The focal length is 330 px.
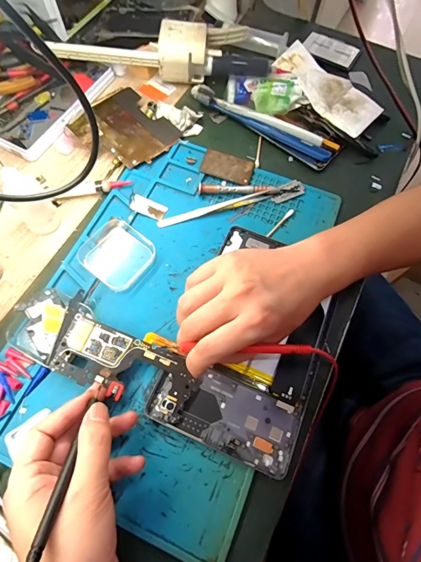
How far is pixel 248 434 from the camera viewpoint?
286 mm

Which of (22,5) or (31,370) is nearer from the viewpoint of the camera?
(31,370)

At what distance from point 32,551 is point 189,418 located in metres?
0.135

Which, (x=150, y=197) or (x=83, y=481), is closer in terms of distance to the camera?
(x=83, y=481)

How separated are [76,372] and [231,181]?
26.4cm

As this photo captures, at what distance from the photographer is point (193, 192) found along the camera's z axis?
38.7 cm

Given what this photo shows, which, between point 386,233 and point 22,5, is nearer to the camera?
point 386,233

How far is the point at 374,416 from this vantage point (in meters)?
0.438

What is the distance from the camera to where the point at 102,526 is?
0.206m

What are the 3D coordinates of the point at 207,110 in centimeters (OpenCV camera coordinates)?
(-0.5, -22.4, 43.9)

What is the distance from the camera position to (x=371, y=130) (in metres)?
0.431

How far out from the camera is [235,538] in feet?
0.846

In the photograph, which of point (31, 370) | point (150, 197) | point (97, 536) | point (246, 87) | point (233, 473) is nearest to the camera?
point (97, 536)

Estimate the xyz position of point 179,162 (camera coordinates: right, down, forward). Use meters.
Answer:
(-0.037, -0.144, 0.406)

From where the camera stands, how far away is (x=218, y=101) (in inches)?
17.13

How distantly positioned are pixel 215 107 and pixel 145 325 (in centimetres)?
29.7

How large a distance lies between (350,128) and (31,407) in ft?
1.516

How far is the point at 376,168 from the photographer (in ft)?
1.335

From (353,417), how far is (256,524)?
0.273 metres

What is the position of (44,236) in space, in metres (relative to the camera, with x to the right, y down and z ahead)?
(-0.182, -0.048, 0.366)

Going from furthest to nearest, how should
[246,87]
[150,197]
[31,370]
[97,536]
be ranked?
[246,87] → [150,197] → [31,370] → [97,536]

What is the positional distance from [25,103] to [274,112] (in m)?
0.324

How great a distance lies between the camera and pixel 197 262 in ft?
1.161
